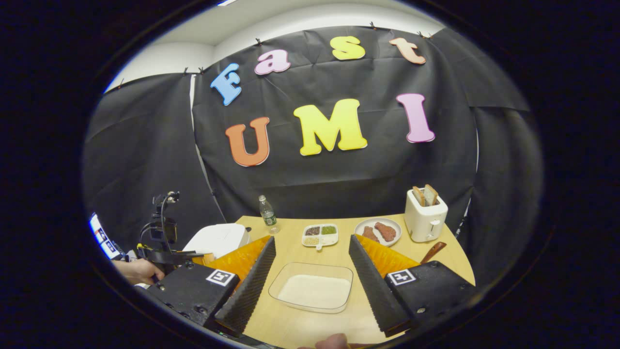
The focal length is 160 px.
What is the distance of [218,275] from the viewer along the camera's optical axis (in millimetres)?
61

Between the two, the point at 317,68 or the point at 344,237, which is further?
the point at 317,68

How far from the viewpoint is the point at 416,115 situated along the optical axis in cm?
60.7

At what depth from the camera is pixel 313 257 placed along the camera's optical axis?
20.12 inches

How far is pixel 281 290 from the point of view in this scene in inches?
13.28

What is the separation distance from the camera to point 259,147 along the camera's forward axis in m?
0.822

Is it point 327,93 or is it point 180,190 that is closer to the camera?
point 327,93

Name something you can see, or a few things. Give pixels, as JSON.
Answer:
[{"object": "clear plastic water bottle", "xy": [267, 212]}]

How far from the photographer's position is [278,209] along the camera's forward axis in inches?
35.55

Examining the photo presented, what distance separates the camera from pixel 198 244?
412mm

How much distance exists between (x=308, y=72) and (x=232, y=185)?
88.2cm

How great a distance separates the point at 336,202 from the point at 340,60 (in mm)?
925

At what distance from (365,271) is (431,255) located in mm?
264

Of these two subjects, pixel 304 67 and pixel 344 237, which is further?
pixel 304 67

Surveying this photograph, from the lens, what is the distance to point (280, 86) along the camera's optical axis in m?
0.726

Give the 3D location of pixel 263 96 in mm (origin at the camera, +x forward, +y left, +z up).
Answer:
(738, 264, 516)

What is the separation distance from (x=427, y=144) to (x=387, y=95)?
0.353 meters

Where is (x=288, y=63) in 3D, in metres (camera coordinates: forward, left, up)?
(0.674, 0.132, 0.753)
